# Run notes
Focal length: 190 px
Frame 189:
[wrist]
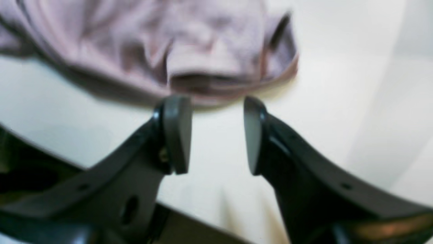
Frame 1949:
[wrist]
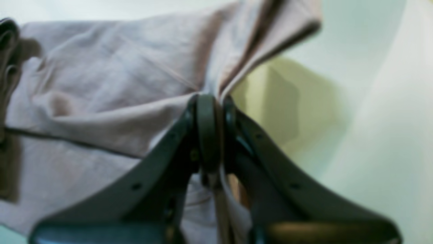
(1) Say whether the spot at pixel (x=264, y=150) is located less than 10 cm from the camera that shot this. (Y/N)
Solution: Y.
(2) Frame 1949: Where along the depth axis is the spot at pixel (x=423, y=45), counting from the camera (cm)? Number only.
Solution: 18.3
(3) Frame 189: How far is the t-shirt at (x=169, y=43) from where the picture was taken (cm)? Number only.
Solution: 20.0
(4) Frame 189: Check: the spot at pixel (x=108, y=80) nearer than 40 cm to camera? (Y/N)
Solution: Y.
